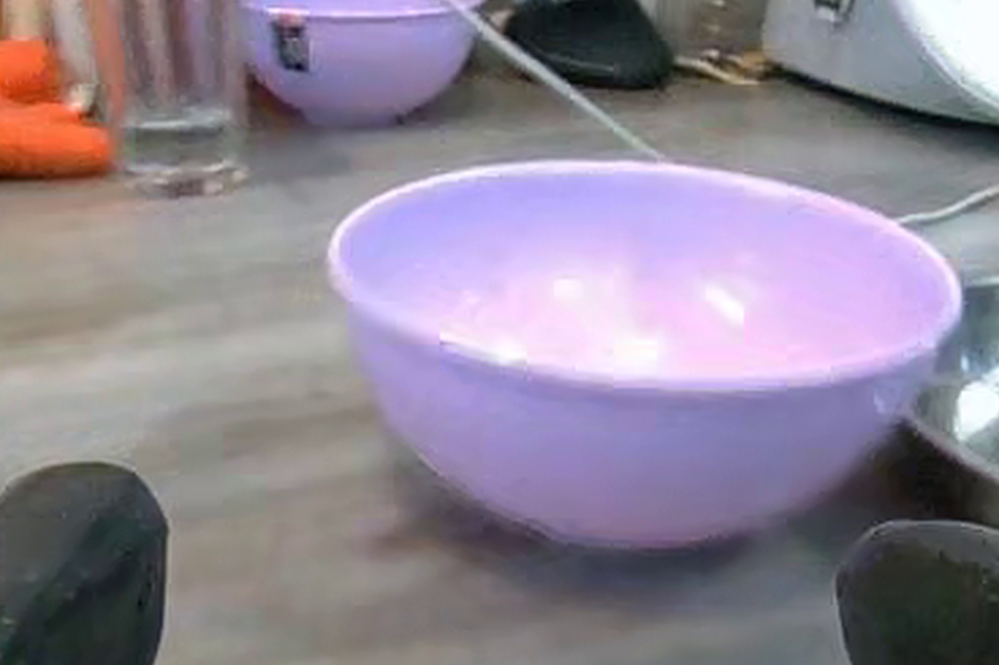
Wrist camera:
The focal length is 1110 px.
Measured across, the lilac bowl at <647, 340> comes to 117 mm.
